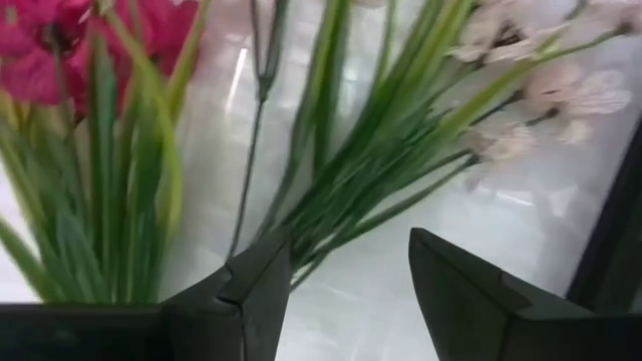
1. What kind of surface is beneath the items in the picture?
A shiny whitish surface
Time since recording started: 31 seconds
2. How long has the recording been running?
The recording has been running for 31 seconds.
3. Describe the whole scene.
Flowers with long green stems and leaves lie on a pale, glossy surface, with bright pink blooms on the left and pale pink ones on the right. Two dark gripper fingers reach in from the bottom of the view. The picture is somewhat blurry.
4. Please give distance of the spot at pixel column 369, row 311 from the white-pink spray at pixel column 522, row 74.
11.5 cm or so.
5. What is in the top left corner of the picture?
Bright pink flowers
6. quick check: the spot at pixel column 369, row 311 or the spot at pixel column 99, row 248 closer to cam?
The spot at pixel column 99, row 248, by the look of it.
